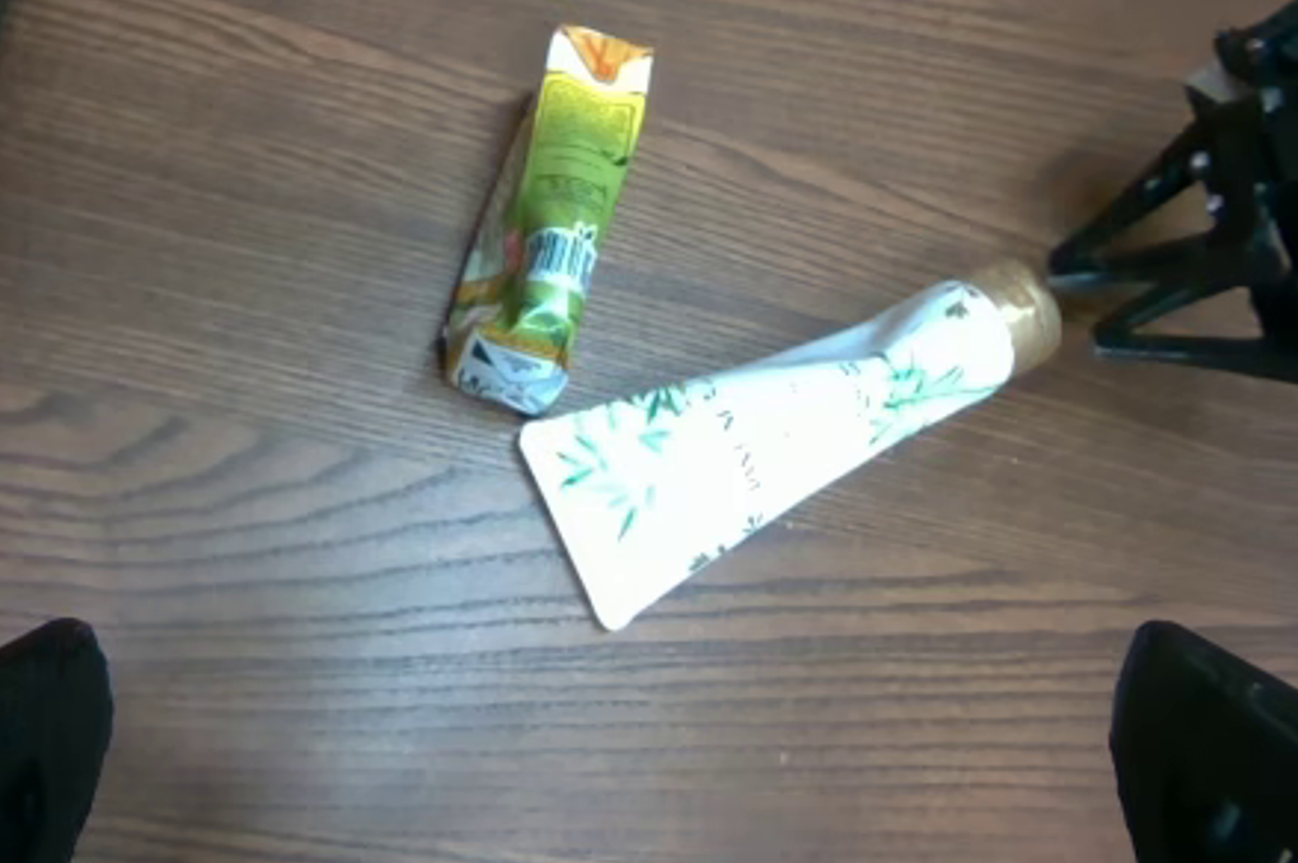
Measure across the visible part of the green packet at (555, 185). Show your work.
Actual span ~ 13.9 cm
Edge pixels: (492, 400), (600, 34)
Apparent span = sqrt((600 - 492)**2 + (400 - 34)**2) = 382 px
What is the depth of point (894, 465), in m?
0.392
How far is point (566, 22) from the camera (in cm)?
41.2
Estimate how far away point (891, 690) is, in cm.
36.3
